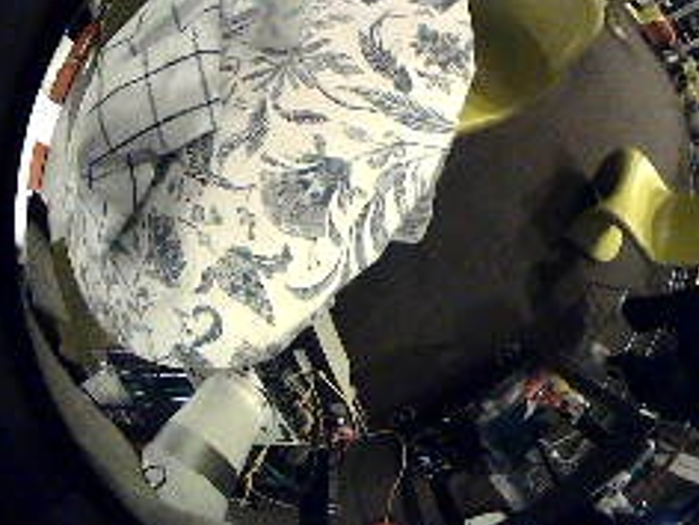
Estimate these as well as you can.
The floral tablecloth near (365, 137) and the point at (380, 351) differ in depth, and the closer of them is the floral tablecloth near (365, 137).
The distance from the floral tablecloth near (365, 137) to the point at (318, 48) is 13.0 centimeters.
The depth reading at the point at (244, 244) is 22.0 centimeters.
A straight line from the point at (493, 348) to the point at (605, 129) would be 188.4 centimeters long.
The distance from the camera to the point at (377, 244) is 20.9 centimeters.
